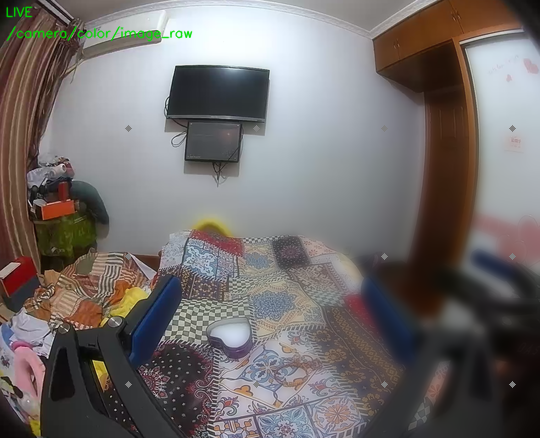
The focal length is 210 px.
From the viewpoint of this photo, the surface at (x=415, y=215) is one hundred ninety-four centimetres away.
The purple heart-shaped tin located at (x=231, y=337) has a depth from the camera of thirty-nine centimetres.
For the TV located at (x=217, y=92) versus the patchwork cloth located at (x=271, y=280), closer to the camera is the patchwork cloth.
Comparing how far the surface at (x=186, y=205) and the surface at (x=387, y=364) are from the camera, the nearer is the surface at (x=387, y=364).
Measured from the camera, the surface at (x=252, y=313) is forty-nine centimetres away.
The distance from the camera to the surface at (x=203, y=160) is one hundred forty-one centimetres.
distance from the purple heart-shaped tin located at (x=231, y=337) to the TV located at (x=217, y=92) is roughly one hundred fifty centimetres
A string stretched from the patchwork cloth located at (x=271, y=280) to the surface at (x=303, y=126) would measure one hundred thirty-one centimetres.
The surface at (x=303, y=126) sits one hundred fifty-six centimetres from the camera.
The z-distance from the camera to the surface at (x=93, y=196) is one hundred eighteen centimetres.
